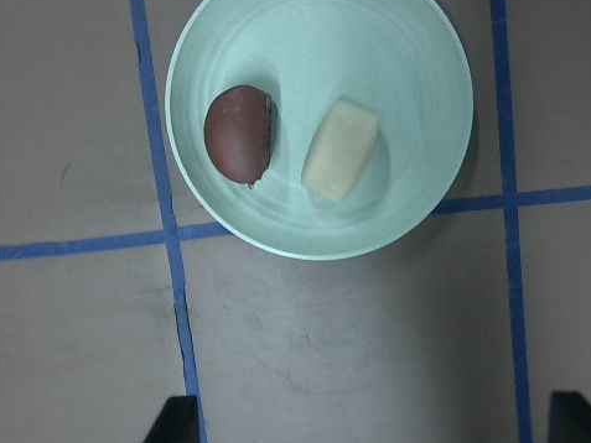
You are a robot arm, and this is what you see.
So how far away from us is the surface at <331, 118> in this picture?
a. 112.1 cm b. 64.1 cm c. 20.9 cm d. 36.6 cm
d.
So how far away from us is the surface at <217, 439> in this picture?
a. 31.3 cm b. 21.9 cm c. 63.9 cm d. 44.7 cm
d.
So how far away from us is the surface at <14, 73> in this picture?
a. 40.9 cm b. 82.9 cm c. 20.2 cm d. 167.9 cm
a.
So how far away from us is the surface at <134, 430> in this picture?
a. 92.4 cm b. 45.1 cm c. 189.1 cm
b.
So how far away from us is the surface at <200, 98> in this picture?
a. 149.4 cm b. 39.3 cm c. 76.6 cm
b.
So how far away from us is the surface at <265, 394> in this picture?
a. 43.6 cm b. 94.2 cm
a.
